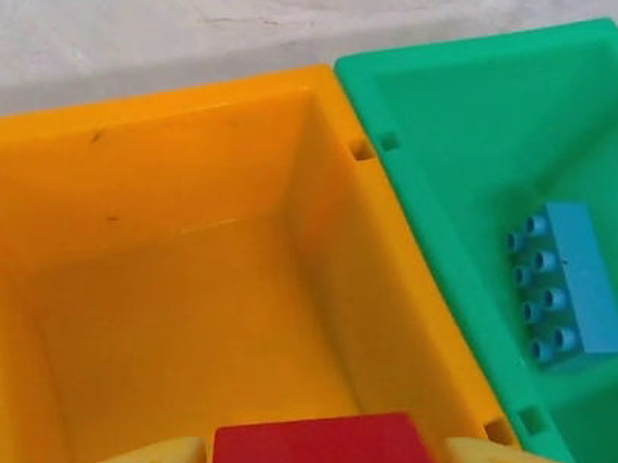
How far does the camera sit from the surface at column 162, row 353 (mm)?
216
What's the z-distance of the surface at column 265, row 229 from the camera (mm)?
243
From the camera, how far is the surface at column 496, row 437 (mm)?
152
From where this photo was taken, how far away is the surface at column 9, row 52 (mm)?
266
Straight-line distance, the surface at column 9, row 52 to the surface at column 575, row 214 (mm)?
252
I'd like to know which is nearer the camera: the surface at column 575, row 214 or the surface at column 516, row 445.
surface at column 516, row 445
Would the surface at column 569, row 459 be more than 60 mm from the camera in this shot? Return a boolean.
true
